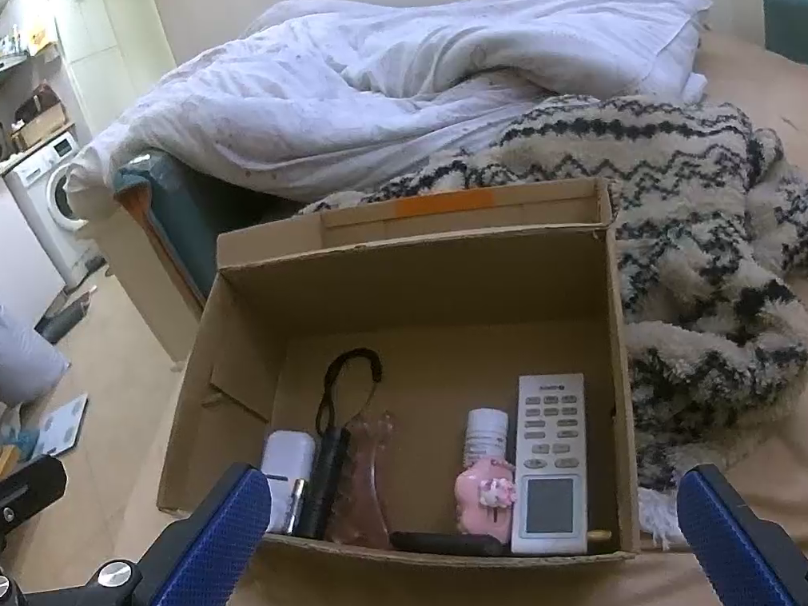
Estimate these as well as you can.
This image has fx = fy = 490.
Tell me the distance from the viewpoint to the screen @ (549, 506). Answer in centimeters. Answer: It's 27.3 cm away.
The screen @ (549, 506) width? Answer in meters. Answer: I'd say 0.028 m.
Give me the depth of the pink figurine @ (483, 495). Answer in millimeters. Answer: Maybe 275 mm.
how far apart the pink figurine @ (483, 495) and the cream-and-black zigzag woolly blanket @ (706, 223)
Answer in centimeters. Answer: Estimated: 28.5 cm.
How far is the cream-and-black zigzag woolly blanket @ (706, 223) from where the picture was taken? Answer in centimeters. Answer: Maybe 37.8 cm.
